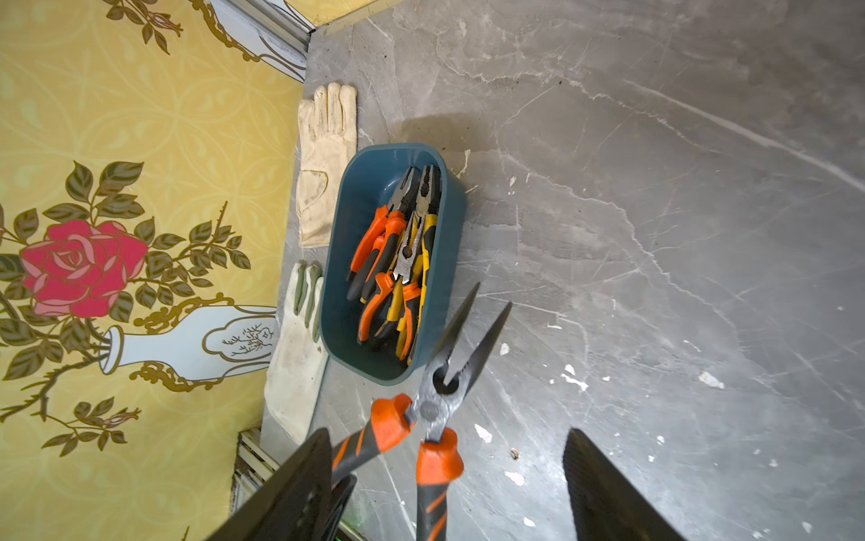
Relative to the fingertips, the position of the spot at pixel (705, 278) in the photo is higher.
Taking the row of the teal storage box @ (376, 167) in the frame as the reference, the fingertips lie below it.
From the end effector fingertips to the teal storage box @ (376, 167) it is 33 cm.
